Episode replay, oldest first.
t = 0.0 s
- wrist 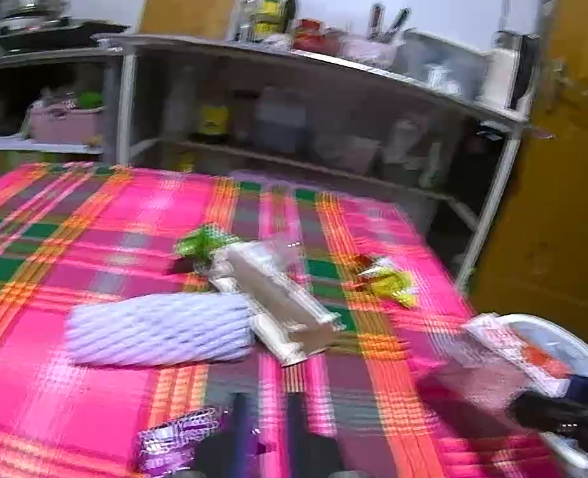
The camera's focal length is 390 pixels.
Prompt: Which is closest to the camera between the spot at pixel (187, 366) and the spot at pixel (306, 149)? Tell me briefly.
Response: The spot at pixel (187, 366) is closer to the camera.

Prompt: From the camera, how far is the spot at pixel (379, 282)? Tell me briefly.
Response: Close to 34.0 centimetres.

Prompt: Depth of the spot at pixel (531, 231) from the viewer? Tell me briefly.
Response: Estimated at 113.9 centimetres.

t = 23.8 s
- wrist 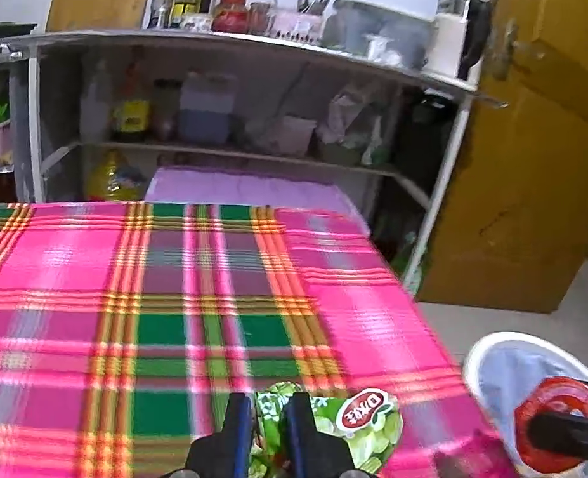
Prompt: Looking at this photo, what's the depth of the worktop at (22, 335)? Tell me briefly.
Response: 22.5 centimetres, roughly.

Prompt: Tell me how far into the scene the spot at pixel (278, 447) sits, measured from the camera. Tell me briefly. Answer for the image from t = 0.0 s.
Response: It's 18.3 centimetres away.

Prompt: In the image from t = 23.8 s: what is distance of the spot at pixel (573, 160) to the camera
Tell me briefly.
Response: 112.0 centimetres from the camera.

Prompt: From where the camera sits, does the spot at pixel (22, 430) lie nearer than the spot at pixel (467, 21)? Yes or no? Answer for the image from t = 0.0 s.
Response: yes

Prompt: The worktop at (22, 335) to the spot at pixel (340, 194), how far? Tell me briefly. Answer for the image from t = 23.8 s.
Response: My estimate is 98.1 centimetres.

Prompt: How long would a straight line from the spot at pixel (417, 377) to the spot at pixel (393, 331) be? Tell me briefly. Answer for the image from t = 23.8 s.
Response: My estimate is 5.3 centimetres.

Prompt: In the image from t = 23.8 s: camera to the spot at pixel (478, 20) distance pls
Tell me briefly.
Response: It's 72.0 centimetres away.

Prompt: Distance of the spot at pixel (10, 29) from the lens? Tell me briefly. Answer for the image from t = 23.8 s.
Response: Looks like 70.6 centimetres.

